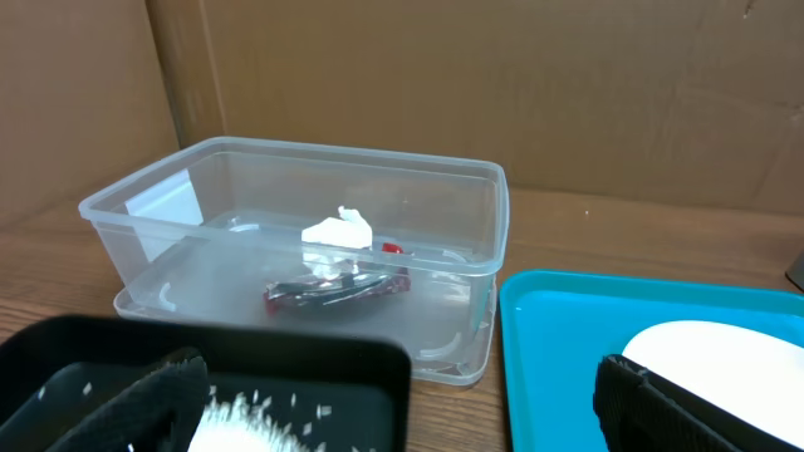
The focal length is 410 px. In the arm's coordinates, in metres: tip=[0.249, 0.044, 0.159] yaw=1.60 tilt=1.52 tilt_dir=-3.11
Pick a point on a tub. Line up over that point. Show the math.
Tub: at (187, 201)
Where the gripper would land: below the image
Offset right in the image ≈ -0.213 m
Offset up in the image ≈ 0.301 m
Image right, in the arm's axes = (cos(yaw), sin(yaw)) = (cos(1.60), sin(1.60)) = (-0.029, 1.000)
Image up, in the arm's axes = (-sin(yaw), cos(yaw)) = (-1.000, -0.029)
Move = offset right · image right + offset up · image up = -0.213 · (-0.029, 1.000) + 0.301 · (-1.000, -0.029) = (-0.295, -0.222) m
New position = tip + move = (0.249, 0.044) + (-0.295, -0.222) = (-0.046, -0.178) m
Distance to move = √((-0.295)² + (-0.222)²) = 0.369 m
Lined up to begin with (within 0.02 m)? 0.369 ≥ 0.02, so no
